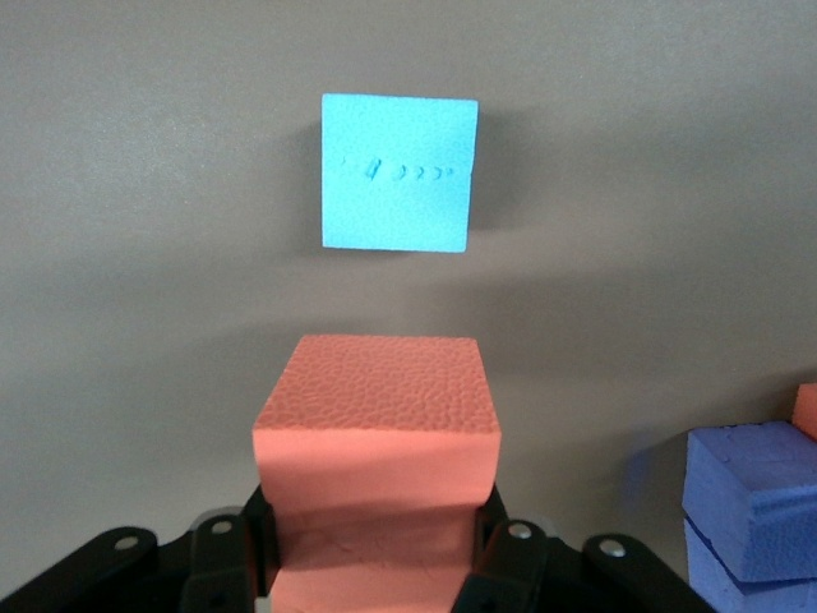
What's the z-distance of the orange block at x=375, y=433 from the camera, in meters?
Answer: Approx. 0.115 m
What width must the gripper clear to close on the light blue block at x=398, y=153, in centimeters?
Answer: Approx. 5.8 cm
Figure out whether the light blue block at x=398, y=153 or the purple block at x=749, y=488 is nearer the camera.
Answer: The light blue block
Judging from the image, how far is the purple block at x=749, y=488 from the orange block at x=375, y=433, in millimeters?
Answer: Approx. 230 mm
